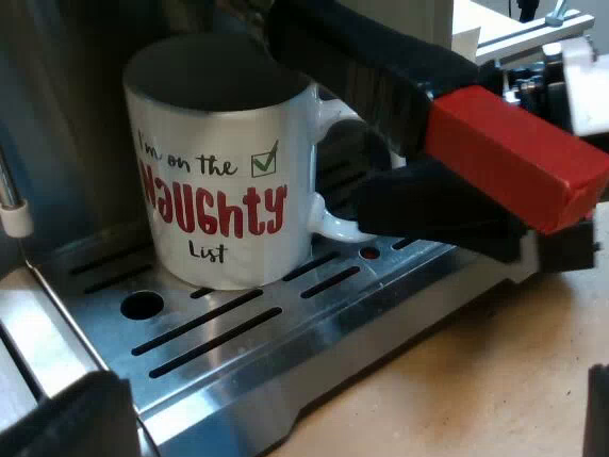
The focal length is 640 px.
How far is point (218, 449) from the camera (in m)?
0.274
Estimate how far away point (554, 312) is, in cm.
39.4
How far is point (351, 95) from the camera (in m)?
0.191
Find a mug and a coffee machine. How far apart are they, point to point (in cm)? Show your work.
Mug: at (218, 170), depth ≈ 26.4 cm
Coffee machine: at (53, 160), depth ≈ 29.3 cm
Offset across the image ≈ 8.0 cm
Depth offset = 29.3 - 26.4 = 2.9 cm
Distance = sqrt(offset across the image^2 + depth offset^2) = sqrt(8.0^2 + 2.9^2) = 8.5 cm
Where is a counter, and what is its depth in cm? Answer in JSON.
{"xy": [479, 393], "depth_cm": 34.5}
